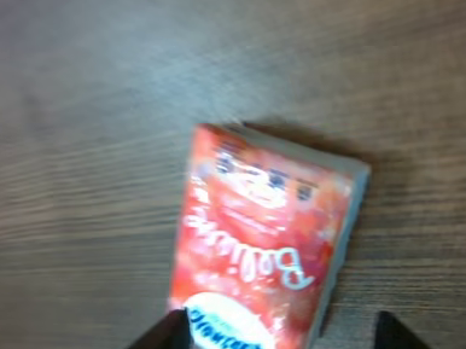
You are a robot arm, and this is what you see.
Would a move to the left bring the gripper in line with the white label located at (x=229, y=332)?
Yes.
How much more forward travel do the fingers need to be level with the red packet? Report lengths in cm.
Roughly 2.6 cm.
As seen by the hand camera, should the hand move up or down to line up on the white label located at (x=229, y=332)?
Down.
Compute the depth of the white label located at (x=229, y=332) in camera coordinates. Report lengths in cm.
Roughly 12.3 cm.
